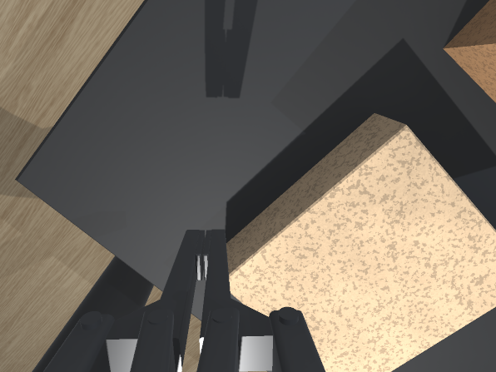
How far is the box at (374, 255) laterally from where the fingertips are?
[1] left: 2.9 inches [2] right: 2.9 inches
=> 2
Compute the lateral displacement of point (240, 72) from the center of the fingertips. Answer in inches.
=> Right: 0.6 inches.
How far is the box in front of your fingers, counting only the direction they point? Answer in inches.
=> 0.8 inches.
